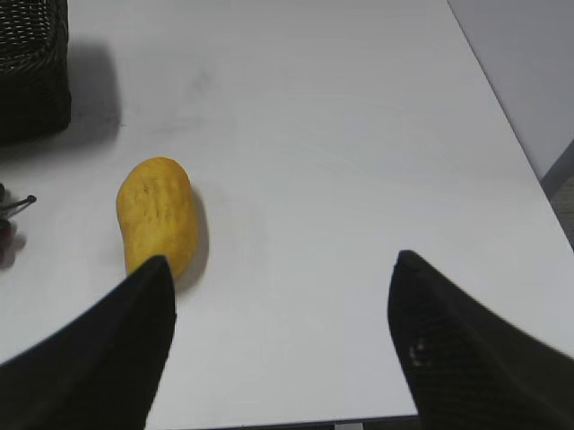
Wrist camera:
Range to pixel <479, 266>?
A) 21.7 in
B) 47.9 in
C) 32.2 in
D) 14.6 in
Answer:
D
How much more distant from the viewpoint is pixel <409, 141> than pixel <508, 399>?
A) 15.2 in
B) 10.8 in
Answer:
A
between pixel <162, 321> and pixel <37, 104> which is further from camera
A) pixel <37, 104>
B) pixel <162, 321>
Answer:
A
Which sits further from the lens, pixel <365, 334> or pixel <131, 288>?
A) pixel <365, 334>
B) pixel <131, 288>
Answer:
A
